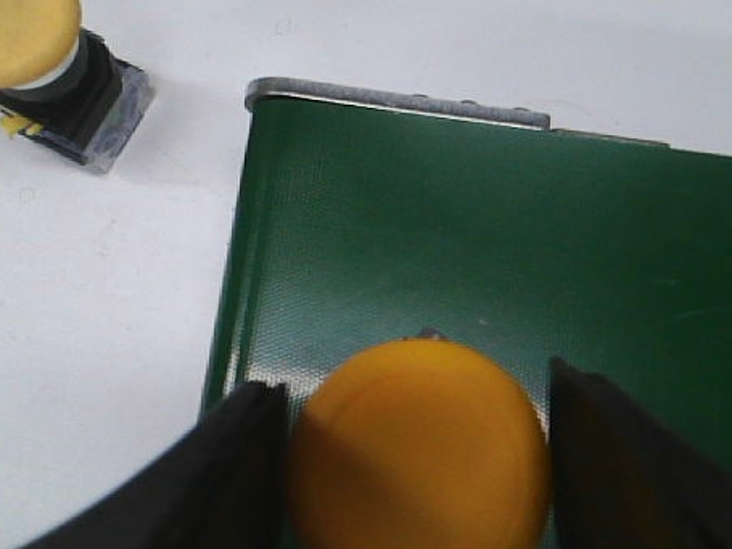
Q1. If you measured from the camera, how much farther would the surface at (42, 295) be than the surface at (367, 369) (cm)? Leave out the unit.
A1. 14.9

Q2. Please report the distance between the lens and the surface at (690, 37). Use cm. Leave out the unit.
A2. 28.8

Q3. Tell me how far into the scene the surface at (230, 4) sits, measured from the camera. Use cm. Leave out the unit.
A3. 28.9

